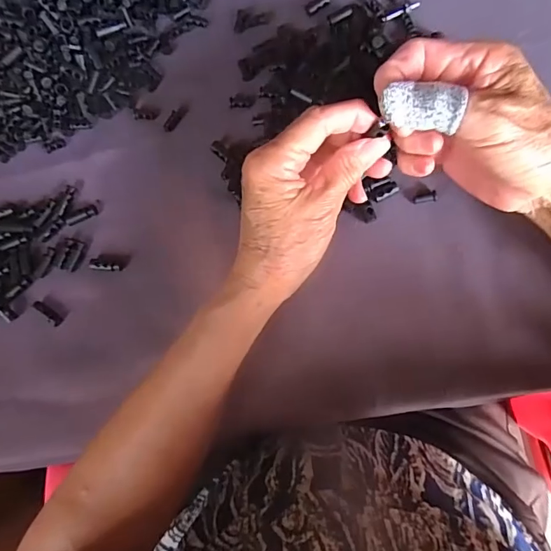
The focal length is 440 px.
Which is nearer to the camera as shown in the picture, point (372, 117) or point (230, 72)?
point (372, 117)

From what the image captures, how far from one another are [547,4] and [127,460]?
43.6cm

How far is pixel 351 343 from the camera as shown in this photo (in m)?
0.308

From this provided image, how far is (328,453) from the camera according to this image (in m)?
0.321

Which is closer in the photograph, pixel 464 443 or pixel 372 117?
pixel 372 117

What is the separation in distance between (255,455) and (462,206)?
247 millimetres

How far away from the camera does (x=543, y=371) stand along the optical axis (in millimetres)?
289

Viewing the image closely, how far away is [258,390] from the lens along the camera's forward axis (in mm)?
319

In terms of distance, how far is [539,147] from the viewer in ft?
0.728

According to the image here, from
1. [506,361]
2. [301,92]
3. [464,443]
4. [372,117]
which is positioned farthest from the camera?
[464,443]

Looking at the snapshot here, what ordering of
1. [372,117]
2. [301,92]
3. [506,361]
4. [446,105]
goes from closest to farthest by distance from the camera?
[446,105] → [372,117] → [506,361] → [301,92]

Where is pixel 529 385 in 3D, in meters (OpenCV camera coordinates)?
(0.170, 0.074, 0.292)

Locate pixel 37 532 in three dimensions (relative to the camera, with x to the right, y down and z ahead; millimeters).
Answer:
(-150, 162, 275)

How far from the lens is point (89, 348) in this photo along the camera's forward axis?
33.7 cm

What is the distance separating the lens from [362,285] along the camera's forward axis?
310 mm

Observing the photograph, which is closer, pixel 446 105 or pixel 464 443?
pixel 446 105

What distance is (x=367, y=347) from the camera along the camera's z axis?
1.004 ft

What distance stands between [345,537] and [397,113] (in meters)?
0.246

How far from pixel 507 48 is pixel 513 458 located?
0.334 metres

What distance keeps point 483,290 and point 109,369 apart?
0.281m

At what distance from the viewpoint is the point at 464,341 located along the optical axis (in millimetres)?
297

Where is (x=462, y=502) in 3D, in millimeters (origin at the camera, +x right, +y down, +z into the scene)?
(133, 161, 308)

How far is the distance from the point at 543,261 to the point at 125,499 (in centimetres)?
30.9
